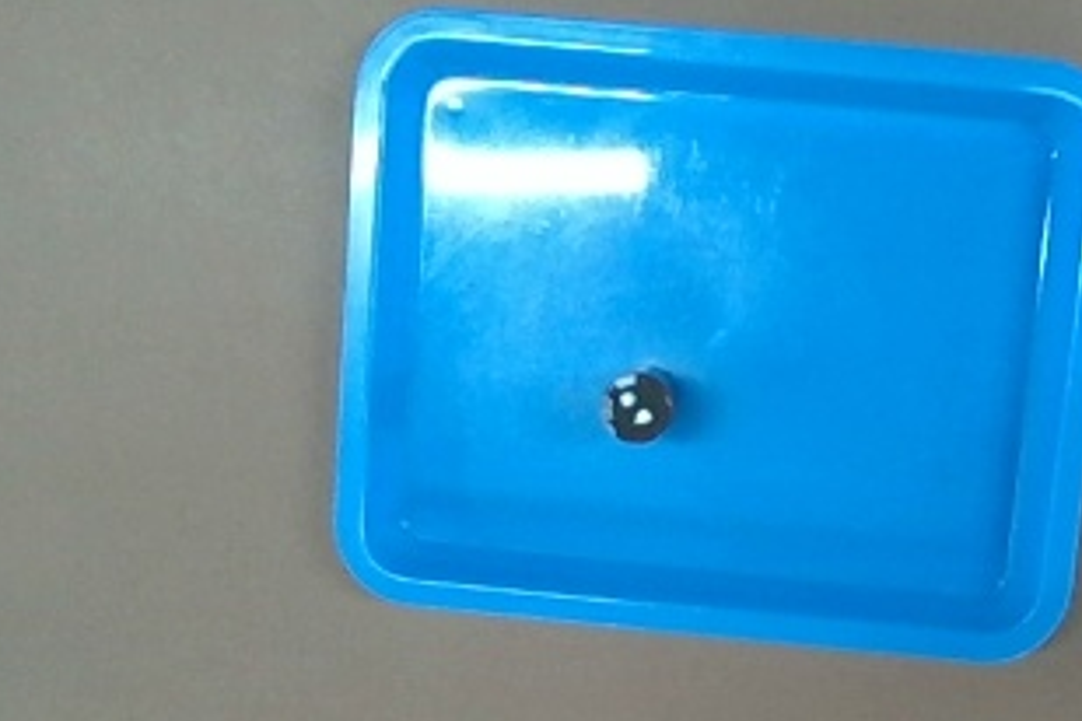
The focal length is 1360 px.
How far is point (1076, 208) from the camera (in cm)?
59.1
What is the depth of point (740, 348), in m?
0.626
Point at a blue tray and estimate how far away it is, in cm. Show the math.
Pixel: (835, 257)
Edges: (693, 630), (747, 38)
Span in the image = √((747 − 693)² + (630 − 38)²) = 594 px
Real span ≈ 26.2 cm
Depth = focal length × real span ÷ span in the image = 1360 × 26.2 ÷ 594 = 60.0 cm
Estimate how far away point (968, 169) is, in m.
0.611
